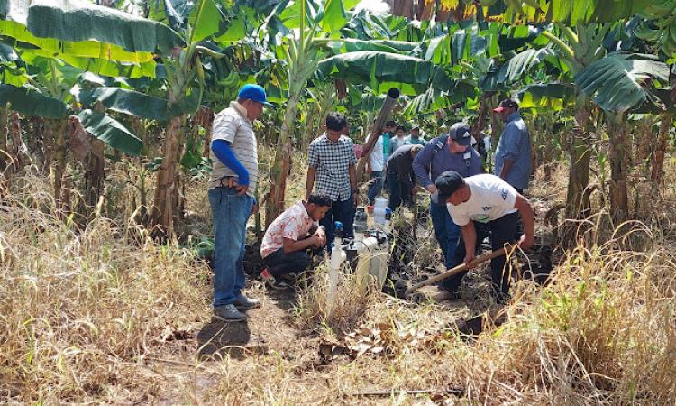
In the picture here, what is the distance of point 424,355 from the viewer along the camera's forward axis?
12.2ft

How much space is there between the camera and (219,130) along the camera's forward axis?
4.32 meters

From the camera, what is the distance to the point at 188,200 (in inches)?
354

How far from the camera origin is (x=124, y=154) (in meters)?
10.1

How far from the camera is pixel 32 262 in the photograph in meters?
3.71

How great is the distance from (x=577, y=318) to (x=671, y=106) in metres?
3.94

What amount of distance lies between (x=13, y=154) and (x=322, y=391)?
594 centimetres

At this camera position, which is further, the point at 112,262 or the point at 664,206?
the point at 664,206

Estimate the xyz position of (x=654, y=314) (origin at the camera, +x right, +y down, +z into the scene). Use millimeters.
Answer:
(1663, 584, 3004)

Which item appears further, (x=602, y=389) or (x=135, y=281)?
(x=135, y=281)

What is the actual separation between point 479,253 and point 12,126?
611 centimetres

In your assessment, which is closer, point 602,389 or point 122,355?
point 602,389

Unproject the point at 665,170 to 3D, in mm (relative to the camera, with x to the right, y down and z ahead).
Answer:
(6751, -678, 11789)

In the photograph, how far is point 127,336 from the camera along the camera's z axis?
372 centimetres

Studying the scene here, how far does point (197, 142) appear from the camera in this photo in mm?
9602

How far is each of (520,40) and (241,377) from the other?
605cm

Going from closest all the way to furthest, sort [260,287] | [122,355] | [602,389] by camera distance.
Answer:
[602,389] < [122,355] < [260,287]

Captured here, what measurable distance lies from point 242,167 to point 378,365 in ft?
5.78

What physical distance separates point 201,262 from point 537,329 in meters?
3.56

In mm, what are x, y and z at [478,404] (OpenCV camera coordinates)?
(726, 1044, 2965)

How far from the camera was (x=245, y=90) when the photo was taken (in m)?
4.50

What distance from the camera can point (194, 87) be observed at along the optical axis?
267 inches

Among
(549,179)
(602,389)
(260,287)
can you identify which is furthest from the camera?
(549,179)
